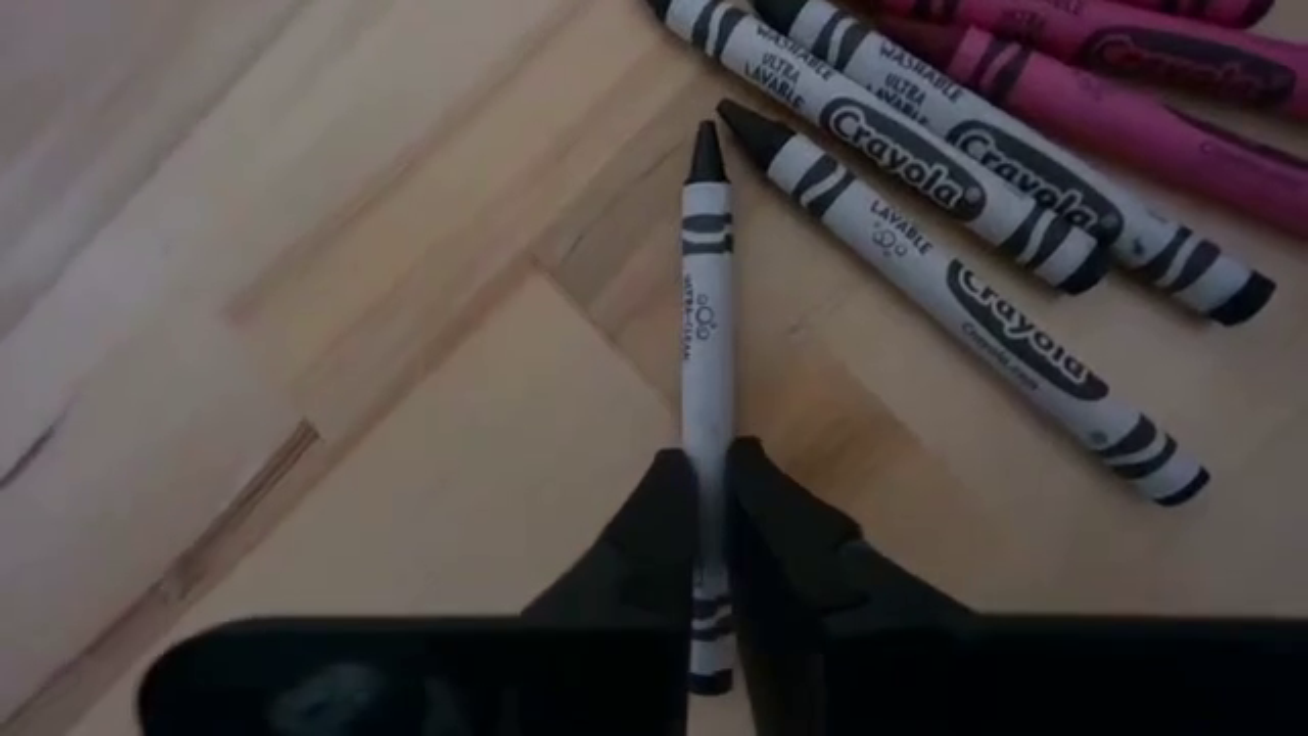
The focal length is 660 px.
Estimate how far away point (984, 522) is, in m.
0.092
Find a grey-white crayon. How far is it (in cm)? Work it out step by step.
Location: (706, 307)
Edge pixels: (708, 121), (708, 694)
Span in the image = 694 - 121 = 573 px
Physical span ≈ 8.3 cm
Distance = focal length × physical span / span in the image = 660 × 8.3 / 573 = 9.6 cm
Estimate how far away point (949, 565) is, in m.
0.092
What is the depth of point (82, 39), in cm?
11.4
